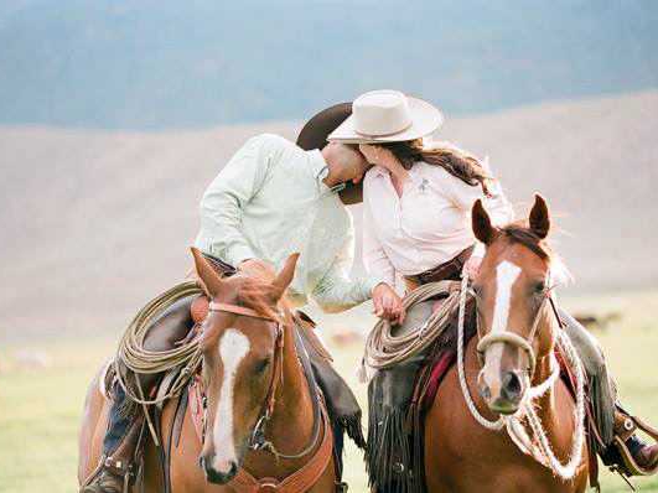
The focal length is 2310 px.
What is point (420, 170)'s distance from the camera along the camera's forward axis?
12932mm

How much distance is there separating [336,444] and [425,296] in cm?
108

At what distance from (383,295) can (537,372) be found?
2067 millimetres

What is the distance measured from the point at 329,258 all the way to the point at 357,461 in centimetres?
1417

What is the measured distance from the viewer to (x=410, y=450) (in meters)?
11.9

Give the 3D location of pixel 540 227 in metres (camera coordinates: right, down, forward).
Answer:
(0.97, -0.09, 10.58)

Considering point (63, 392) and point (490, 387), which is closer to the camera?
point (490, 387)

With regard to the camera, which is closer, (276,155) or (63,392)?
(276,155)

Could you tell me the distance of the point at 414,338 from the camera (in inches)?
470

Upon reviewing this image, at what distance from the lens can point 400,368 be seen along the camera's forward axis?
11.9m

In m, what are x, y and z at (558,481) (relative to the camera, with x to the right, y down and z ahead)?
(1.10, 1.12, 11.08)

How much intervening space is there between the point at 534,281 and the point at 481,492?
145 centimetres

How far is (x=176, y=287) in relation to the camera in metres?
12.4

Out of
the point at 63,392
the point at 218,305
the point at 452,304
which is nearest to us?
the point at 218,305

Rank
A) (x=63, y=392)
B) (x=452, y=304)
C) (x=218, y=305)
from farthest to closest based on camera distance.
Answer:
1. (x=63, y=392)
2. (x=452, y=304)
3. (x=218, y=305)

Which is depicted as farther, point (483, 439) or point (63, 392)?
point (63, 392)

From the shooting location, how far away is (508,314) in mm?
9910

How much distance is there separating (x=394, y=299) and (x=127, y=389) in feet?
5.11

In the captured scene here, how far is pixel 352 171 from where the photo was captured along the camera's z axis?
13360 mm

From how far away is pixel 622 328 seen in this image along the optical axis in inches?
2232

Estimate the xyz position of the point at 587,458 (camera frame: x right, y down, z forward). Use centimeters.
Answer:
(132, 108, 1178)

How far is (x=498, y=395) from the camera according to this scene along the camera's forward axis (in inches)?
379

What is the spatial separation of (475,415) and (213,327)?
1.96m
